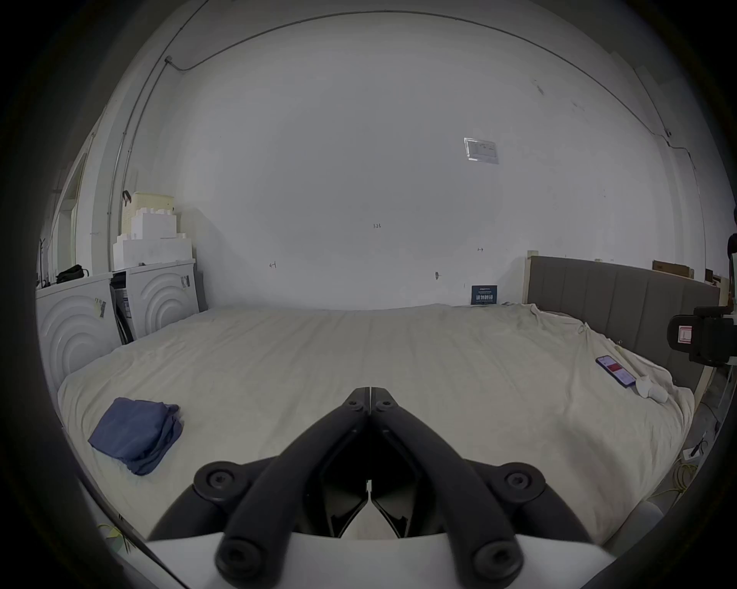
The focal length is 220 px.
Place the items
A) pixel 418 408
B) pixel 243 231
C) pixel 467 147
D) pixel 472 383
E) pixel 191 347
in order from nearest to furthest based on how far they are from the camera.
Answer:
pixel 418 408 < pixel 472 383 < pixel 191 347 < pixel 467 147 < pixel 243 231

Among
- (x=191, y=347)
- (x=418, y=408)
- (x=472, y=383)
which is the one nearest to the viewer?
(x=418, y=408)

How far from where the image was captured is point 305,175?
1.12 meters

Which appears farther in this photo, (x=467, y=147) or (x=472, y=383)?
(x=467, y=147)

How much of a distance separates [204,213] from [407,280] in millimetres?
1487

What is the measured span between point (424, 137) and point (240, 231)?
1277 mm

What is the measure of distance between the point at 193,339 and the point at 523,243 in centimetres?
181.4

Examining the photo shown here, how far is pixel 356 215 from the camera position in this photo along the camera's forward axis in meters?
1.16

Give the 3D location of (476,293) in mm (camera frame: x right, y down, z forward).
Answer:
(645, -12, 1204)

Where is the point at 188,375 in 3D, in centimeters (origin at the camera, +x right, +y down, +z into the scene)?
(-51.1, 22.7, 44.8)

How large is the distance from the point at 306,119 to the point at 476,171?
1.10 metres

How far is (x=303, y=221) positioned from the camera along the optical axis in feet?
3.87

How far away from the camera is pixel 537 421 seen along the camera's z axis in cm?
29.7

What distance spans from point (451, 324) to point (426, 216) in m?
0.63

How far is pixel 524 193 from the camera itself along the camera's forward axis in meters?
1.06

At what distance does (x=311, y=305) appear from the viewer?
1270 mm

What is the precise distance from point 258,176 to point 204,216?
51.6 cm

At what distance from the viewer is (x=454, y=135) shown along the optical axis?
102.5 centimetres

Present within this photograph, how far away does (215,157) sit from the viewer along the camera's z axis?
110.3 centimetres

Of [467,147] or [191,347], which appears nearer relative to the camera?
[191,347]

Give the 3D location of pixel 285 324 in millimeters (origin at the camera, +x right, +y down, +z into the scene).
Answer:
(-375, 131, 916)

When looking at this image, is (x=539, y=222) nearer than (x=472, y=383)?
No

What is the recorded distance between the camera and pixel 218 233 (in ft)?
4.00
